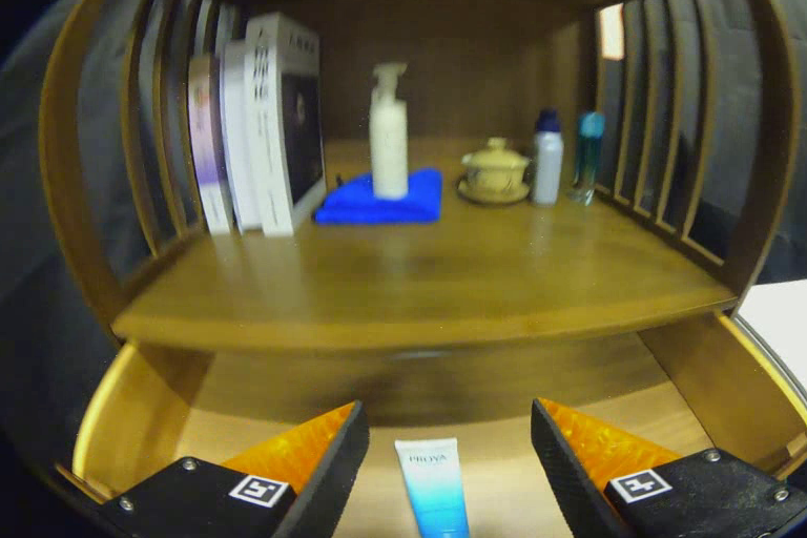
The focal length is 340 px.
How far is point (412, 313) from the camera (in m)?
0.221
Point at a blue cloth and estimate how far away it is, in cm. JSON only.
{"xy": [380, 213], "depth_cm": 35.2}
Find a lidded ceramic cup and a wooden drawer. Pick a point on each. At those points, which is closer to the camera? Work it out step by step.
Lidded ceramic cup: at (496, 170), depth ≈ 37.2 cm
Wooden drawer: at (708, 385), depth ≈ 22.0 cm
Comparison: 22.0 < 37.2
Answer: wooden drawer
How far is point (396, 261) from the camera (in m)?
0.283
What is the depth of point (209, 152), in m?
0.286
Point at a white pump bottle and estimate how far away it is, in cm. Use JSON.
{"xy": [388, 131], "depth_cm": 34.9}
